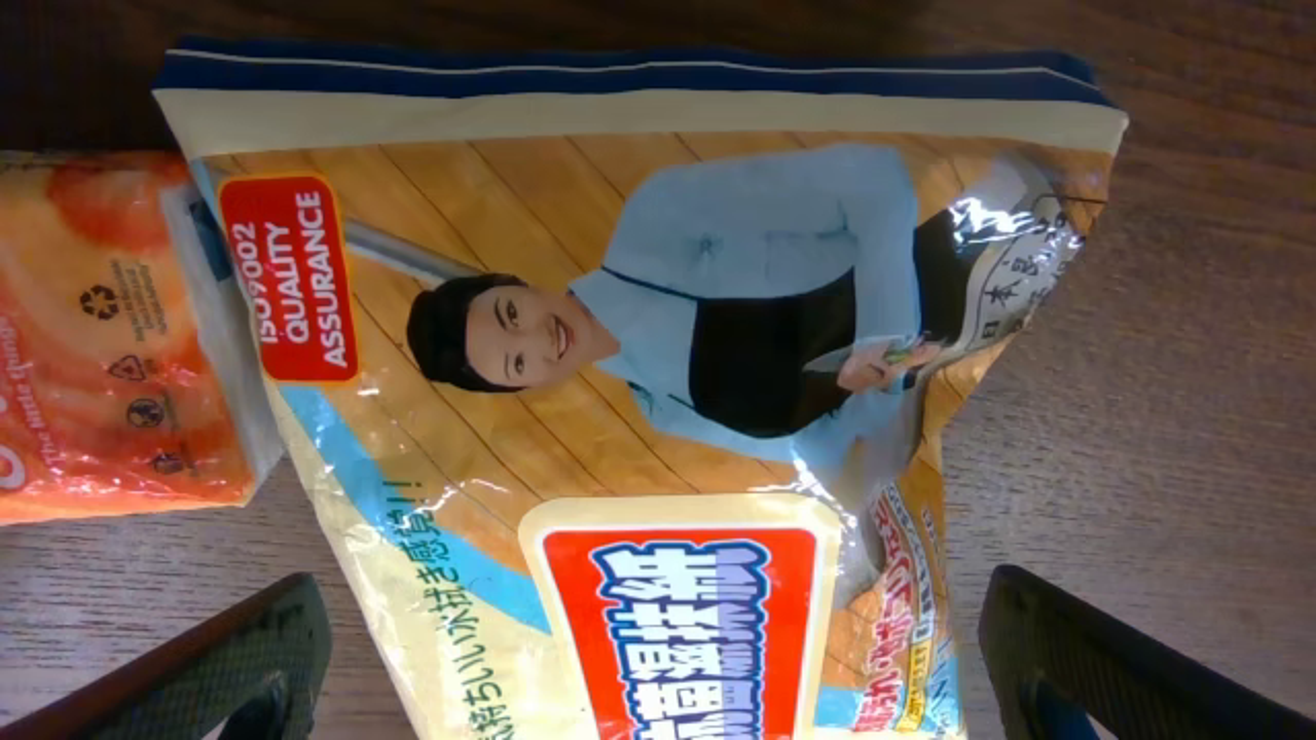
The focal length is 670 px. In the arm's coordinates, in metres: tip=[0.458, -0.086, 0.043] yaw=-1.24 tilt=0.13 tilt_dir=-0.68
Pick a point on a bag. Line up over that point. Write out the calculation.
Bag: at (138, 432)
Going straight down, the gripper lands at: (644, 553)
Error right in the picture: about -0.074 m
Error up in the picture: about 0.021 m
Picture right, in the arm's axes = (cos(yaw), sin(yaw)) = (cos(-1.24), sin(-1.24)) = (0.325, -0.946)
Picture up, in the arm's axes = (-sin(yaw), cos(yaw)) = (0.946, 0.325)
Move = error right * picture right + error up * picture up = -0.074 * (0.325, -0.946) + 0.021 * (0.946, 0.325) = (-0.004, 0.077) m
Target = tip + move = (0.458, -0.086) + (-0.004, 0.077) = (0.454, -0.009) m
Length of the move = sqrt((-0.004)^2 + 0.077^2) = 0.077 m
Lined up before the move (within 0.02 m)? 0.077 >= 0.02, so no
